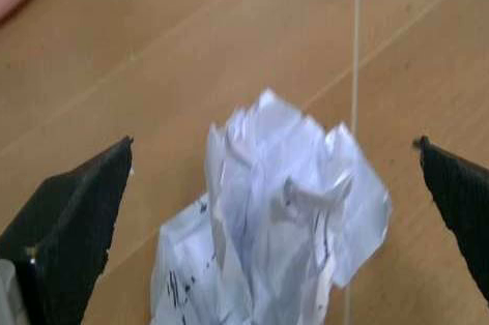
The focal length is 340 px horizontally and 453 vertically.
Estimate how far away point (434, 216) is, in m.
0.185
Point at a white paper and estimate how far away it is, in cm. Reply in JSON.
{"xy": [291, 215], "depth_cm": 14.3}
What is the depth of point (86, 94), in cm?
30.0
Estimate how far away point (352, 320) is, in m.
0.170
